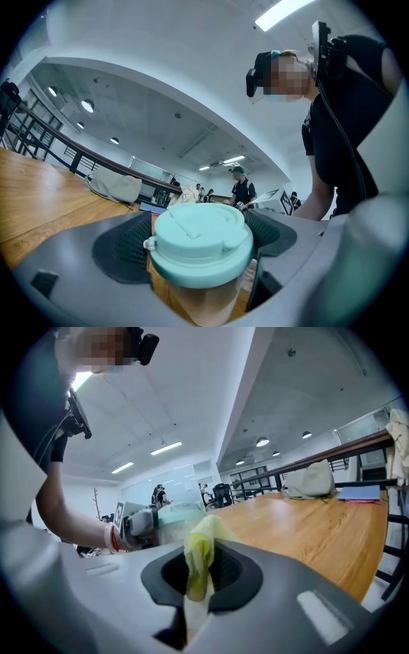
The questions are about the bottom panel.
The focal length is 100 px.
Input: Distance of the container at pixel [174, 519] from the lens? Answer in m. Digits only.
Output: 0.118
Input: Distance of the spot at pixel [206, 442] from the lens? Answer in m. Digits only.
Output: 4.149
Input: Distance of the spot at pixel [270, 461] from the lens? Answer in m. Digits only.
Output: 5.271
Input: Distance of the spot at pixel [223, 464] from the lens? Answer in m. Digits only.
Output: 5.537
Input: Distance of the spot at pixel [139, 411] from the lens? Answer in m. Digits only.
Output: 2.045
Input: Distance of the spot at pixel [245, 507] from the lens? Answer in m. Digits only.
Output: 0.720
